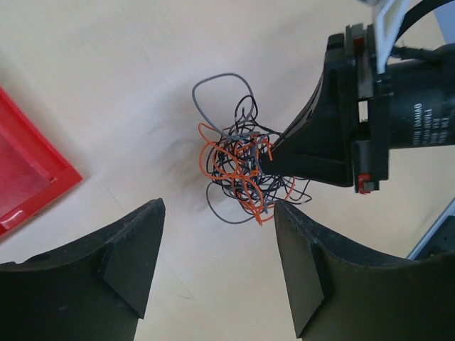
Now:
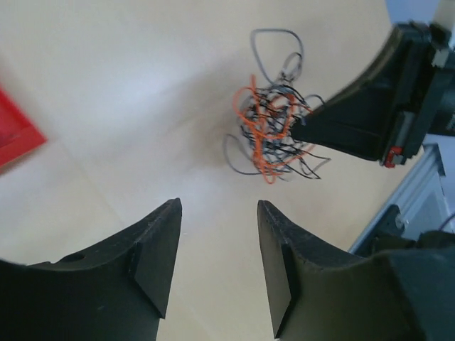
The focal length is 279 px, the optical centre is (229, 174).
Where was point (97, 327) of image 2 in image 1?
on the gripper
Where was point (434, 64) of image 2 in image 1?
moved
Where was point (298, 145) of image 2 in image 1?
moved
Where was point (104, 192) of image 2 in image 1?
hidden
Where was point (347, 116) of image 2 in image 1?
moved
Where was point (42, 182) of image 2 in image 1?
[82, 215]
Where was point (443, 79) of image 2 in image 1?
moved
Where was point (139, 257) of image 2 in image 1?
on the gripper
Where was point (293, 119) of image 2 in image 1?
moved
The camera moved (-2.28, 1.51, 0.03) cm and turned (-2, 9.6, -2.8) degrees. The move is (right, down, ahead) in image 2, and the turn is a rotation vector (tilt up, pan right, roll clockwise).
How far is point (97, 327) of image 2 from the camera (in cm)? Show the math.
Match in image 1: it moves with the camera, so can't triangulate
Depth by eye ≈ 6.2 cm
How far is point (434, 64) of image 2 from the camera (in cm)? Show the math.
Match in image 1: it moved, so can't triangulate
Depth by eye ≈ 17.6 cm
